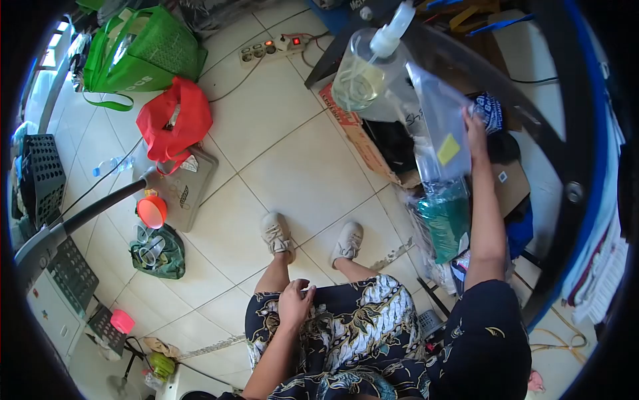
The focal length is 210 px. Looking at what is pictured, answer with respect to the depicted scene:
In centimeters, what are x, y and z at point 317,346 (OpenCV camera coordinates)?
(-0.9, 35.4, 37.1)

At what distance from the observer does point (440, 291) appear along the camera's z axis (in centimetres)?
89.9

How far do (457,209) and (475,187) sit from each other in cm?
25.0

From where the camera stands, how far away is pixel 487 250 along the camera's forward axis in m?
0.262

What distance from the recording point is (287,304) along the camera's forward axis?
40.0 centimetres

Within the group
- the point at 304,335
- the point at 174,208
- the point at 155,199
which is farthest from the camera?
the point at 174,208

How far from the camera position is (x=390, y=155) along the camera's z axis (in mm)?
651

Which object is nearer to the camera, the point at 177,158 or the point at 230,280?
the point at 177,158

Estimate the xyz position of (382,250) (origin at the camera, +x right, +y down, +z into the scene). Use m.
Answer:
(0.299, 0.293, 0.960)

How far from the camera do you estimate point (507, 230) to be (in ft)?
1.687

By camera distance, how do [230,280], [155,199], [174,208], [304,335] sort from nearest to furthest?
[304,335], [155,199], [174,208], [230,280]

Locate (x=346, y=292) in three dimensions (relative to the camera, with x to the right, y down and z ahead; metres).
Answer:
(0.065, 0.264, 0.486)

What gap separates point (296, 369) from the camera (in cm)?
30.9

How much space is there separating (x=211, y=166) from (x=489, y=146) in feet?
3.507

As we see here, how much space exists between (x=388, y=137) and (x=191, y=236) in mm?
886

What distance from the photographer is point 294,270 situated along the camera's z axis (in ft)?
3.225

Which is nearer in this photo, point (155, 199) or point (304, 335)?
point (304, 335)

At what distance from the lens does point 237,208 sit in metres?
0.760

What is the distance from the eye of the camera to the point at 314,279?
3.084 ft

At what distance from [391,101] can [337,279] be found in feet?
2.628

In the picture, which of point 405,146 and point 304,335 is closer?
point 304,335

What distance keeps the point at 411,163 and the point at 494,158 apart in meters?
0.396

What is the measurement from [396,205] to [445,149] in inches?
22.38
